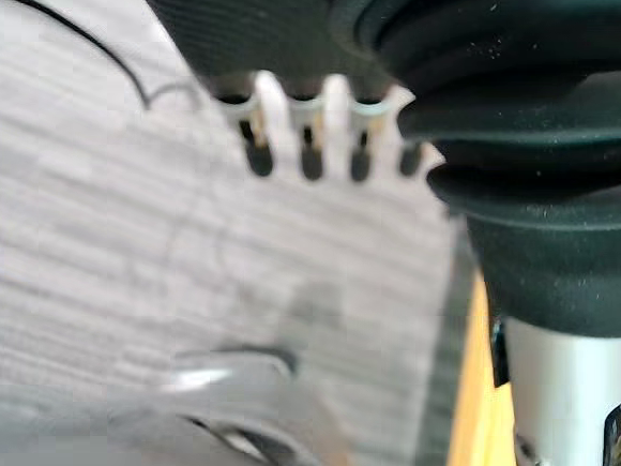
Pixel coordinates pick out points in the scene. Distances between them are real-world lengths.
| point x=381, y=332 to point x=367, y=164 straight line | 43.6 cm |
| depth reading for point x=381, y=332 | 57.4 cm |
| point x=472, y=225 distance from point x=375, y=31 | 4.7 cm |
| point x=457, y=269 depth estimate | 64.7 cm |
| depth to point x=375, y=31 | 7.0 cm |
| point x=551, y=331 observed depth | 6.7 cm |
